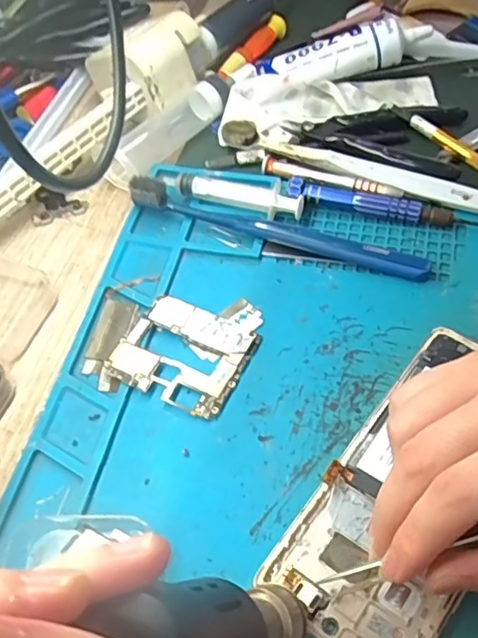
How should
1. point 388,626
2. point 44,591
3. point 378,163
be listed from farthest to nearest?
point 378,163
point 388,626
point 44,591

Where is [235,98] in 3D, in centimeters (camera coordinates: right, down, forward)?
(0.0, -15.1, 41.9)

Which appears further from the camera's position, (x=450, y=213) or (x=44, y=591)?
(x=450, y=213)

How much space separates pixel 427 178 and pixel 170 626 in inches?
12.29

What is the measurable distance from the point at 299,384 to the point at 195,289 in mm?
88

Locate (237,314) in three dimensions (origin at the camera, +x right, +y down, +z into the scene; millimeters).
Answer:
(0, -1, 322)

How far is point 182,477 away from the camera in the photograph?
0.270 metres

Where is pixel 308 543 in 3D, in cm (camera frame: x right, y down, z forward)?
(3.1, 10.1, 24.0)

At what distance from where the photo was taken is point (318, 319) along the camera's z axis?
0.316 meters

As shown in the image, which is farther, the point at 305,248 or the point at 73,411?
the point at 305,248

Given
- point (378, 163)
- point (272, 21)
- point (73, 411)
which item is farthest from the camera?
point (272, 21)

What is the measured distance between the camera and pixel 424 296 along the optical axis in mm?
316

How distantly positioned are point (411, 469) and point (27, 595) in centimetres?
13.5

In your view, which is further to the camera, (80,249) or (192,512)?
(80,249)

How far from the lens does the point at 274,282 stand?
0.336 meters

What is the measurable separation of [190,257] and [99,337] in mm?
74

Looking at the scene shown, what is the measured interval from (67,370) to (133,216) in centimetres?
11.2

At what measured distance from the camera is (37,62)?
467mm

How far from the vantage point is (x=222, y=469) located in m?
0.269

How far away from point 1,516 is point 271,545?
0.128 meters

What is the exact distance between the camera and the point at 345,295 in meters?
0.323

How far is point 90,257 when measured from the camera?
371 mm

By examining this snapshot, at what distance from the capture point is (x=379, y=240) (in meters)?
0.347
